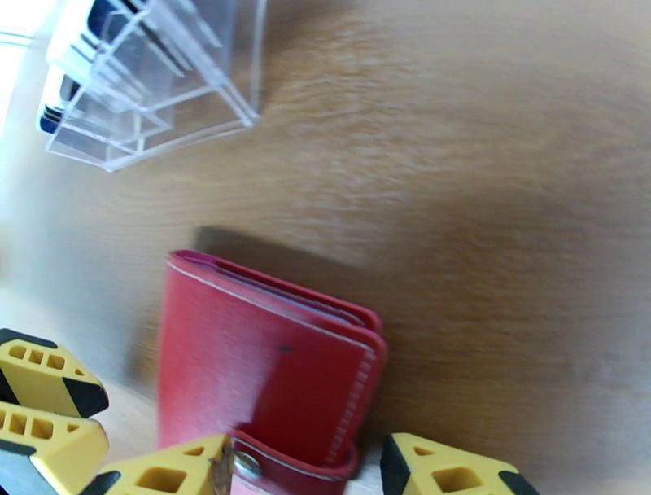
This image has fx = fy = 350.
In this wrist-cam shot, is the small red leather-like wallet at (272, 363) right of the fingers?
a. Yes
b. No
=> b
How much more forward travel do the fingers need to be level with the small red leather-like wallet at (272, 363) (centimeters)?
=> 1.1 cm.
